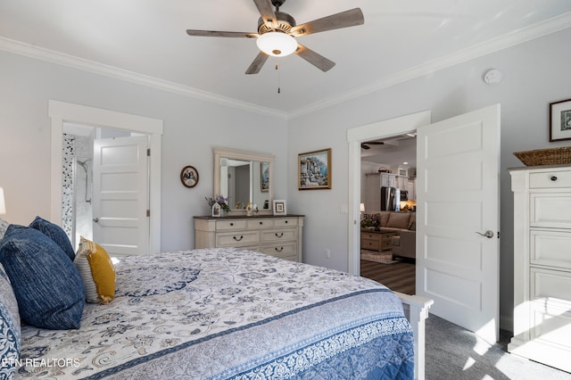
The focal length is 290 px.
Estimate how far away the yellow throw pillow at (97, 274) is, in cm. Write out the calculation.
Edge pixels: (82, 236), (104, 304)
Actual size: about 30.7 cm
Apparent size = sqrt((104 - 82)^2 + (304 - 236)^2) = 71 px
Distance = focal length * actual size / apparent size = 290 * 30.7 / 71 = 125.4 cm
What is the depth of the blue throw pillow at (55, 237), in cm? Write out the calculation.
Edge pixels: (31, 221), (75, 256)
Actual size: about 27.5 cm
Apparent size = sqrt((75 - 31)^2 + (256 - 221)^2) = 56 px
Distance = focal length * actual size / apparent size = 290 * 27.5 / 56 = 142.4 cm
